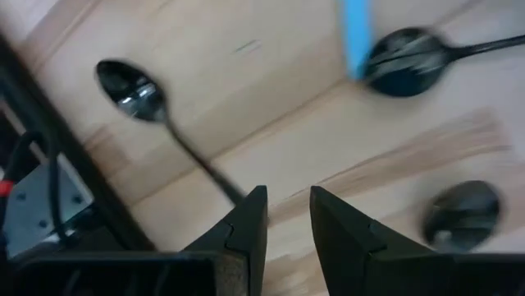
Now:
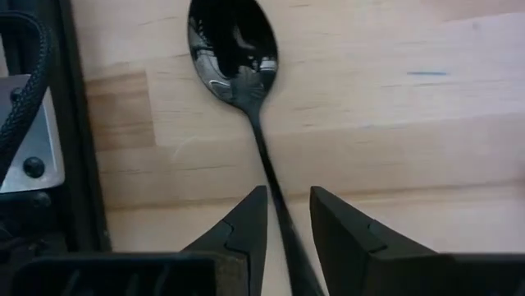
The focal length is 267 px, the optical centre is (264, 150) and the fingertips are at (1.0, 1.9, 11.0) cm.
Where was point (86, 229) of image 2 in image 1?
[118, 220]
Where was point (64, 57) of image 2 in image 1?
[59, 136]
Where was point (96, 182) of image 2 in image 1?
[113, 194]
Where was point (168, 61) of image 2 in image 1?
[112, 113]
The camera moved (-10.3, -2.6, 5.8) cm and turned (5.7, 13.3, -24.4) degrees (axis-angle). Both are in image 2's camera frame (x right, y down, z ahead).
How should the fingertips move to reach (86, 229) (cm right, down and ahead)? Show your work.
In image 1: (118, 220)
Lens distortion: small
With the camera's turn undone = (118, 220) rotated by (-5.7, -13.3, 24.4) degrees = (-7, 168)
Disparity in x = -7 - 86 = -93 px
Pixels from centre = -7 - 264 = -271 px
Depth = (focal length * move right - pixels from centre * move ahead) / disparity = (267 * (-10.3) - (-271) * 5.8) / (-93) = (-2750.1 - (-1571.8)) / (-93) = -1178.3 / (-93) = 12.7 cm
Right of the camera = (x - centre x) * depth / focal length = (86 - 264) * 12.7 / 267 = -8.5 cm
Down from the camera = (y - centre y) * depth / focal length = (229 - 150) * 12.7 / 267 = 3.8 cm
From the fingertips = (right, down, depth) - fingertips = (-8.5, 3.8, 12.7) - (1.0, 1.9, 11.0) = (-9.5, 1.9, 1.7) cm
Between the fingers? no
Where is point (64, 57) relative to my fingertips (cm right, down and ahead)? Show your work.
In image 1: (59, 136)
Lens distortion: small
With the camera's turn undone = (59, 136) rotated by (-5.7, -13.3, 24.4) degrees = (-29, 45)
Disparity in x = -29 - 64 = -93 px
Pixels from centre = -29 - 264 = -293 px
Depth = (focal length * move right - pixels from centre * move ahead) / disparity = (267 * (-10.3) - (-293) * 5.8) / (-93) = (-2750.1 - (-1699.4)) / (-93) = -1050.7 / (-93) = 11.3 cm
Right of the camera = (x - centre x) * depth / focal length = (64 - 264) * 11.3 / 267 = -8.5 cm
Down from the camera = (y - centre y) * depth / focal length = (57 - 150) * 11.3 / 267 = -3.9 cm
From the fingertips = (right, down, depth) - fingertips = (-8.5, -3.9, 11.3) - (1.0, 1.9, 11.0) = (-9.5, -5.8, 0.3) cm
Between the fingers? no
